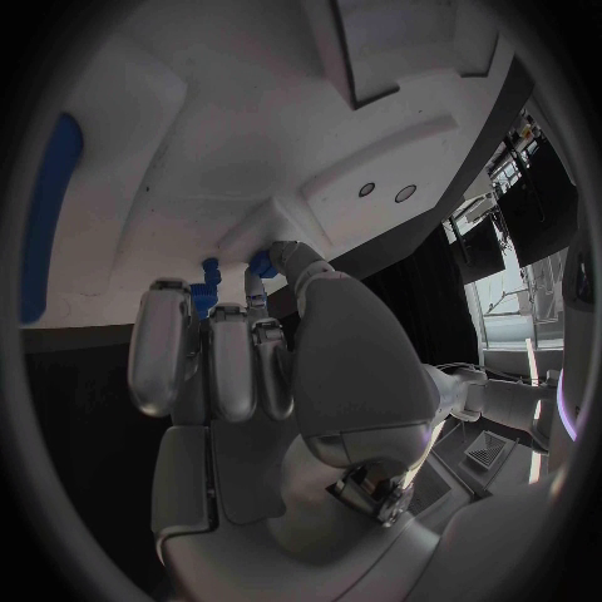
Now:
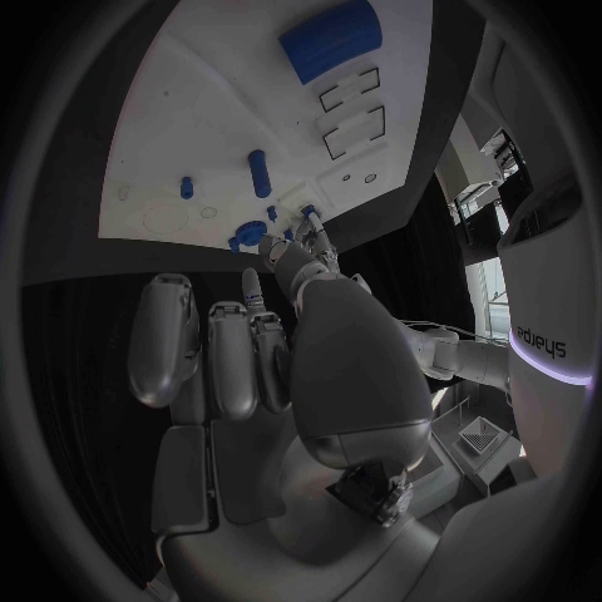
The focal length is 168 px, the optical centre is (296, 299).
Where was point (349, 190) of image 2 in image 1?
[363, 216]
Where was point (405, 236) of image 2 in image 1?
[400, 261]
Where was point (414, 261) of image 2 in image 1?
[411, 287]
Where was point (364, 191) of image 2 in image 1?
[385, 217]
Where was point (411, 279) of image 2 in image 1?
[409, 306]
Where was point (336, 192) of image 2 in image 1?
[341, 222]
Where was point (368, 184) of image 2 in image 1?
[394, 207]
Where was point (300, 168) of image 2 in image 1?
[249, 161]
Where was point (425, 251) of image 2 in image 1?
[422, 275]
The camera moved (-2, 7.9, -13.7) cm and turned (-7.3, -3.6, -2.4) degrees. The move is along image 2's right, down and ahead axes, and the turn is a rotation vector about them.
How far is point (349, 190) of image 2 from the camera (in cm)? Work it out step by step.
Same point in image 1: (363, 216)
Lens distortion: too large to triangulate
Estimated depth: about 26.4 cm
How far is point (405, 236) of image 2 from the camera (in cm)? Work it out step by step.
Same point in image 1: (400, 261)
Lens distortion: too large to triangulate
Estimated depth: about 120.4 cm
